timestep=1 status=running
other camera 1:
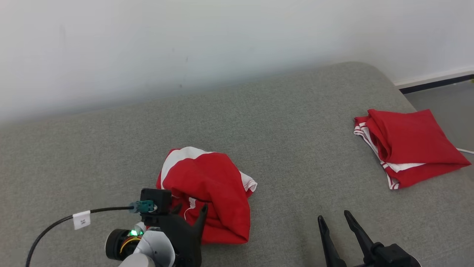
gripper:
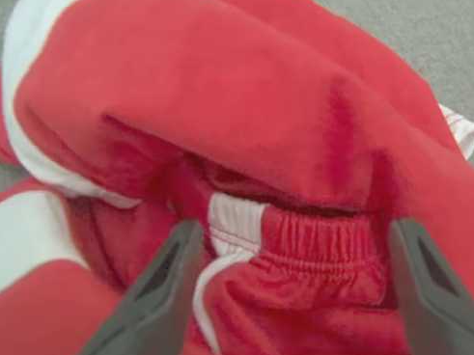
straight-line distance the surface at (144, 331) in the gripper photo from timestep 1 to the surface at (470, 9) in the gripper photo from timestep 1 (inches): 12
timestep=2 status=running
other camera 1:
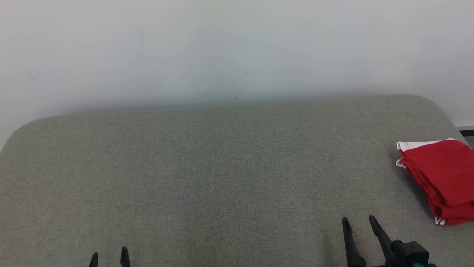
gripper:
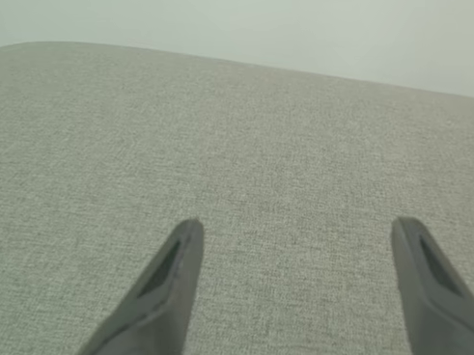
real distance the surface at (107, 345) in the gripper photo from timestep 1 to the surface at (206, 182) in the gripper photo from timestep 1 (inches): 3
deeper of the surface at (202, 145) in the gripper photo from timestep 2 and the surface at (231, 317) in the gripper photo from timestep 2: surface at (202, 145) in the gripper photo from timestep 2
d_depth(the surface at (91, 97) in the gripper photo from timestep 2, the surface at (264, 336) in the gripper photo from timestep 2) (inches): 7
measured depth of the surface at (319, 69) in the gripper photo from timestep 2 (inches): 26
